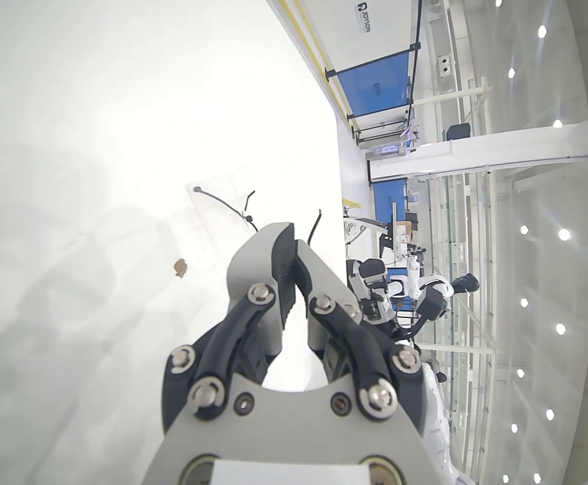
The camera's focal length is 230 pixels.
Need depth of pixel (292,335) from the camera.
34.5 cm
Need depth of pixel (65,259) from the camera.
11.1 cm
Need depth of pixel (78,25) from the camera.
11.3 cm
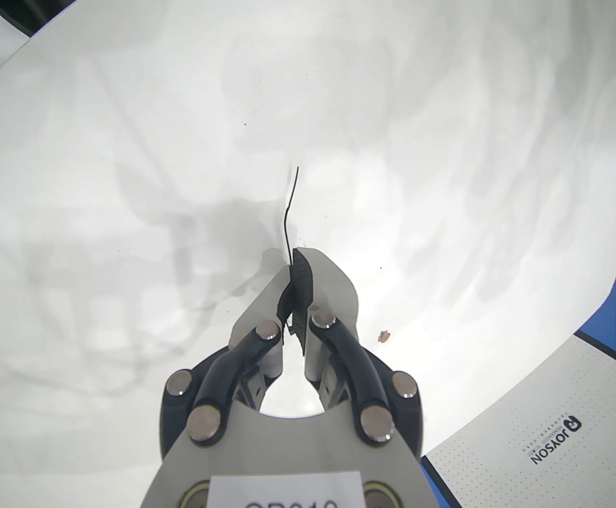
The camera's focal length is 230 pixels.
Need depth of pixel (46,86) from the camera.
7.5 cm
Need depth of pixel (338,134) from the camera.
11.3 cm
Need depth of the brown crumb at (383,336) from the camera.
19.5 cm
